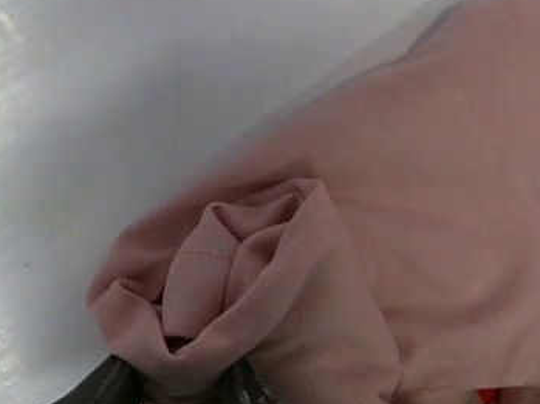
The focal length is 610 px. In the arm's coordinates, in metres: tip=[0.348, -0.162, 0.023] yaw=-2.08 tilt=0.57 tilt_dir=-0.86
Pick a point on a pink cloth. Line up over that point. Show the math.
Pink cloth: pixel (475, 217)
Where the gripper would land: (179, 362)
Offset right in the picture ~ 0.077 m
Offset up in the picture ~ 0.032 m
Picture right, in the arm's axes = (cos(yaw), sin(yaw)) = (cos(-2.08), sin(-2.08)) = (-0.487, -0.873)
Picture up, in the arm's axes = (-sin(yaw), cos(yaw)) = (0.873, -0.487)
Move = offset right * picture right + offset up * picture up = 0.077 * (-0.487, -0.873) + 0.032 * (0.873, -0.487) = (-0.010, -0.083) m
New position = tip + move = (0.348, -0.162) + (-0.010, -0.083) = (0.338, -0.245) m
Distance to move = sqrt((-0.010)**2 + (-0.083)**2) = 0.084 m
Lined up already (within 0.02 m)? 0.084 >= 0.02, so no
